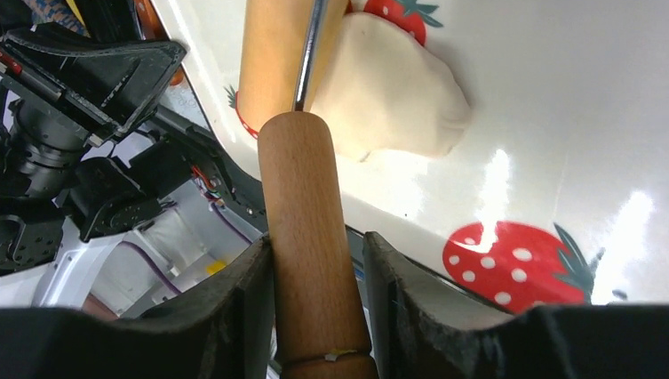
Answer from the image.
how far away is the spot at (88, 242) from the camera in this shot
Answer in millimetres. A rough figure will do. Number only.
428
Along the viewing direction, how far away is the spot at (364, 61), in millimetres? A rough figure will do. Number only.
180
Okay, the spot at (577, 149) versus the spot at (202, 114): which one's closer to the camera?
spot at (577, 149)
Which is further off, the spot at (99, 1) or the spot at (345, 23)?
spot at (99, 1)
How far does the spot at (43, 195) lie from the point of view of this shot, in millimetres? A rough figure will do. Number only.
345
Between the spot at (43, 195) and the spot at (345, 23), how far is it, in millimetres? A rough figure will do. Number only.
333
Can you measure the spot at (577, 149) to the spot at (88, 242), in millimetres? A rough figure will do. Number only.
474
